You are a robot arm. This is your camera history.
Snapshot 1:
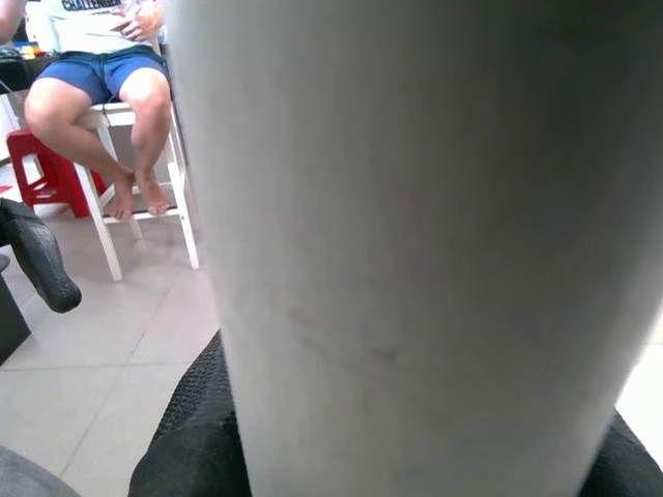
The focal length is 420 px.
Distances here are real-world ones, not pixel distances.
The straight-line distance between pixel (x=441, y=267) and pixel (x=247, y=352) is 3 cm.
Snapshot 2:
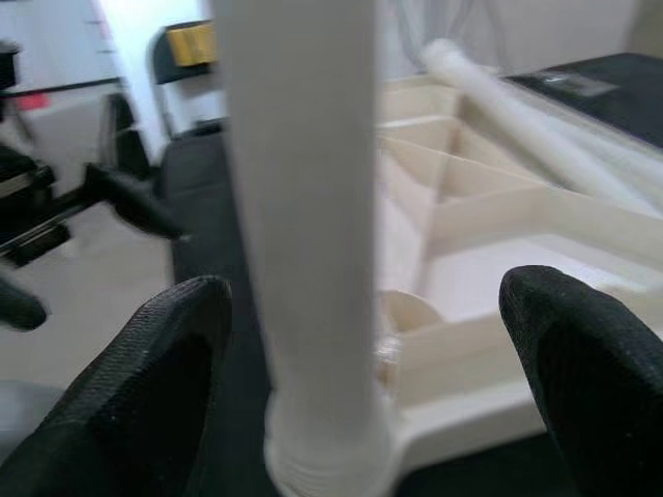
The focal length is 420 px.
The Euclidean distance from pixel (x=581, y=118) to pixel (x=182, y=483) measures 44 cm.
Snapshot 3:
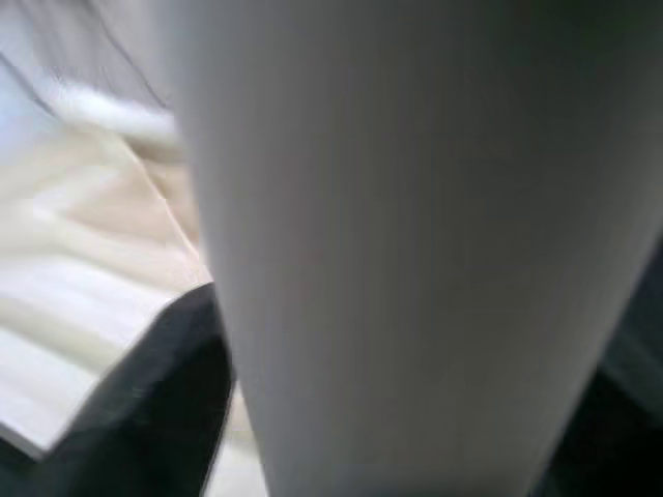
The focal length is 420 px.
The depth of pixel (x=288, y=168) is 5 cm.
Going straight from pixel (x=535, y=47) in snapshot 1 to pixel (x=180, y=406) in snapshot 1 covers 7 cm.
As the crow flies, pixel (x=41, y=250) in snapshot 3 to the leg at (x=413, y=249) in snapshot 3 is 27 cm.
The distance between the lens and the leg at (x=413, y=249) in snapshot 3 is 5 cm.
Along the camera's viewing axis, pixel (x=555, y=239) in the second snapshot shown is 29 cm out.
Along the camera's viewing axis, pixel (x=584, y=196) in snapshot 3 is 5 cm out.
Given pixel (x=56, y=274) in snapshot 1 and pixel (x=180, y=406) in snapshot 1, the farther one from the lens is pixel (x=56, y=274) in snapshot 1.
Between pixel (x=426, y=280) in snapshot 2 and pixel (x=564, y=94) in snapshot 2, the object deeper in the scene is pixel (x=564, y=94) in snapshot 2.
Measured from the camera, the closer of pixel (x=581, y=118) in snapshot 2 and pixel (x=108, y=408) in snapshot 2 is pixel (x=108, y=408) in snapshot 2.
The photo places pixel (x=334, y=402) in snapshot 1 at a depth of 6 cm.
